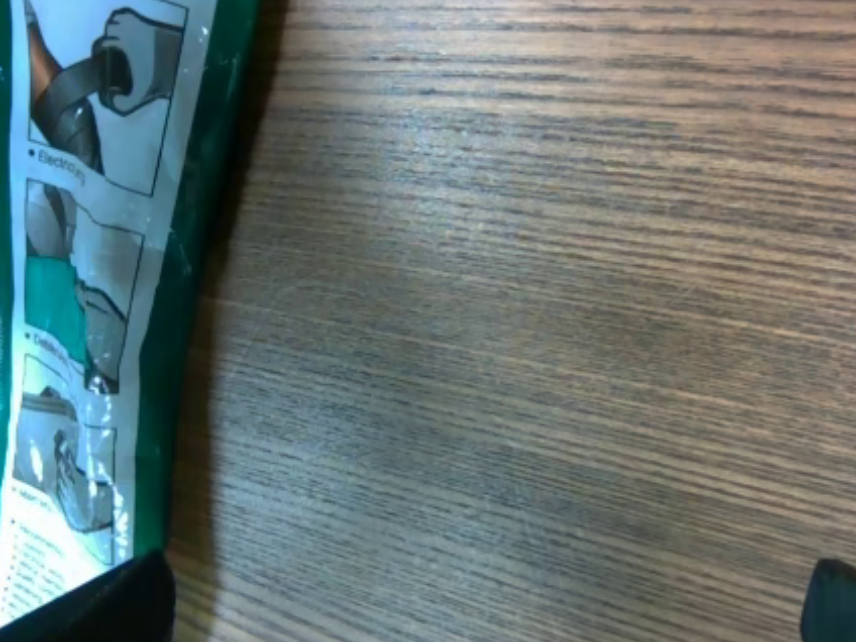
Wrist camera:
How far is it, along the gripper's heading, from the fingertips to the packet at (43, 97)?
The gripper's remaining advance to be level with the packet at (43, 97) is 3.4 in.
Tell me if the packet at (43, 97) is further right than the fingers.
no
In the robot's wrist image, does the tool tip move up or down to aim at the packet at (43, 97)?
In the wrist camera frame, the gripper points at the packet at (43, 97) by going up.
